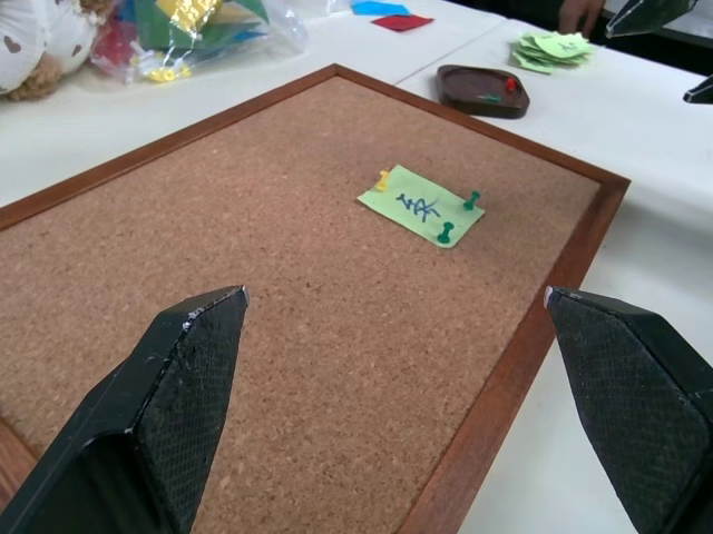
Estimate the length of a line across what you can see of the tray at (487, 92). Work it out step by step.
Actual span ~ 9.4 cm
Edges: (435, 87), (528, 97)
Span in pixels = sqrt((528 - 435)**2 + (97 - 87)**2) = 94 px
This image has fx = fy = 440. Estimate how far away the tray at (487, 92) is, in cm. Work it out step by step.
Depth = focal length * actual span / span in pixels = 440 * 9.4 / 94 = 44.0 cm
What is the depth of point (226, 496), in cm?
16.5
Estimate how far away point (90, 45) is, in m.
0.360
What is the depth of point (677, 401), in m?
0.063
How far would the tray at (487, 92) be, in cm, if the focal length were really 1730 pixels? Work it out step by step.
Depth = focal length * actual span / span in pixels = 1730 * 9.4 / 94 = 173.0 cm
